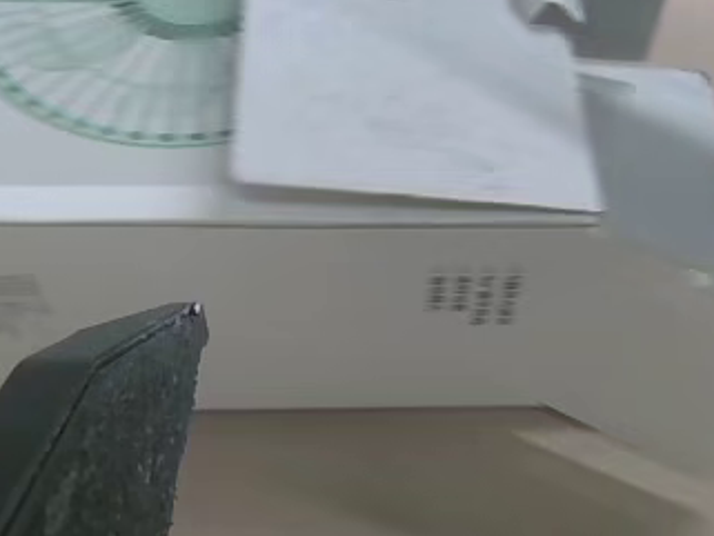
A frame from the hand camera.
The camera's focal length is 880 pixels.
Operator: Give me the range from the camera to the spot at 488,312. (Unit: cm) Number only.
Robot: 21.4
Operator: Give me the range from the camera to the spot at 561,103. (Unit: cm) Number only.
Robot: 20.4
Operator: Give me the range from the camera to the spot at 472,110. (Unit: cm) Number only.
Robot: 20.1
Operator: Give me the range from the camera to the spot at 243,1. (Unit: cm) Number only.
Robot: 23.1
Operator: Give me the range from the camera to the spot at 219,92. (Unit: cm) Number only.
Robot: 21.4
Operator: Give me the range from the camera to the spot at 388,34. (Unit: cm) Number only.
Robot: 21.2
